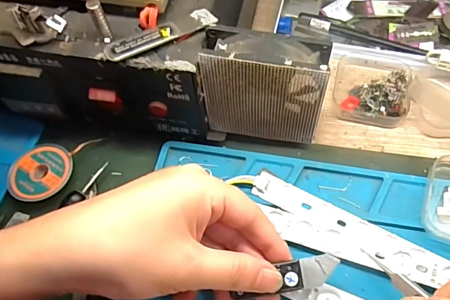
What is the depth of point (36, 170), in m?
0.281
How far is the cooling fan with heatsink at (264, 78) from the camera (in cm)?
27.7
